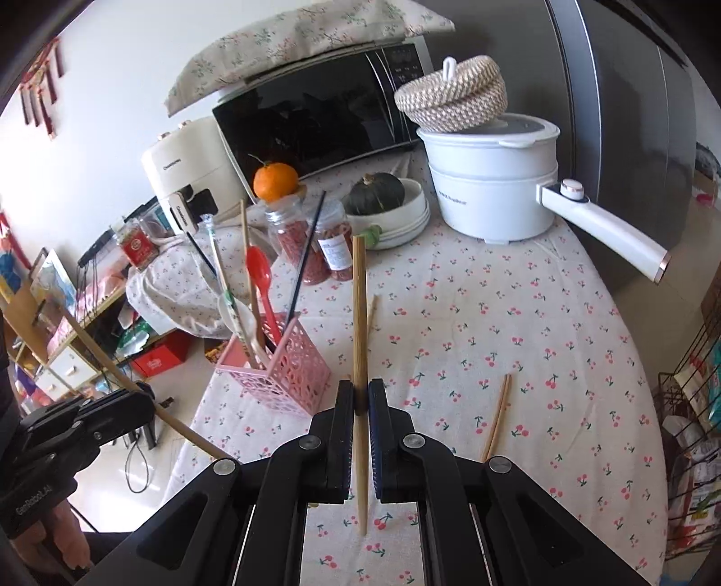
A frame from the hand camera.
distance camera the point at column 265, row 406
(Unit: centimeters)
31.5 cm
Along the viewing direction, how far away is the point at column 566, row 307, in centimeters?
28.5 cm
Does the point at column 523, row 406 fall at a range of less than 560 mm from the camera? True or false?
True
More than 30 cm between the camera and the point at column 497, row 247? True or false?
True
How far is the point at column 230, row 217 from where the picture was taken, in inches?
24.2 in
